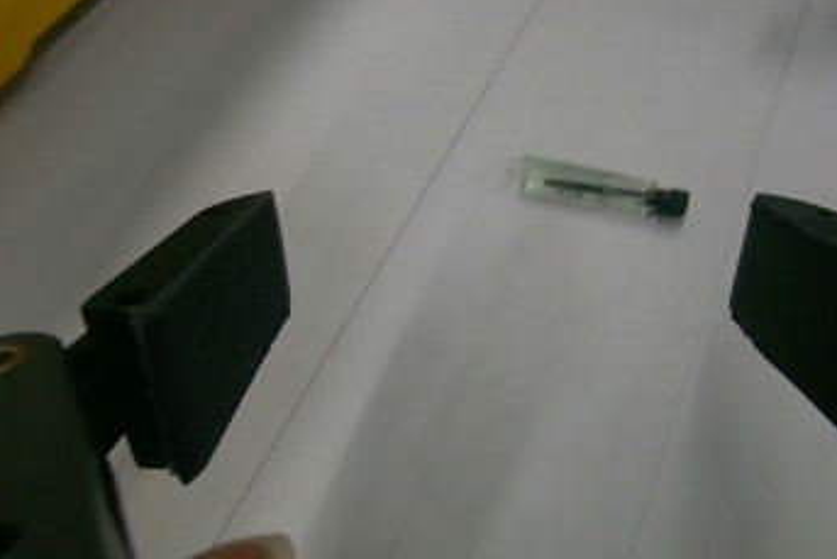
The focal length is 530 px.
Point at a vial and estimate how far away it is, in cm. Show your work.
Location: (603, 189)
Endpoints: (518, 174), (686, 205)
Size in the image = sqrt((686 - 518)**2 + (205 - 174)**2) = 171 px
Actual size ~ 5.3 cm
Distance = focal length * actual size / size in the image = 530 * 5.3 / 171 = 16.4 cm
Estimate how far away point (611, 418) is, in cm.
14.4
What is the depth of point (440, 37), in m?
0.195
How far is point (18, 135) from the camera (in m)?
0.177
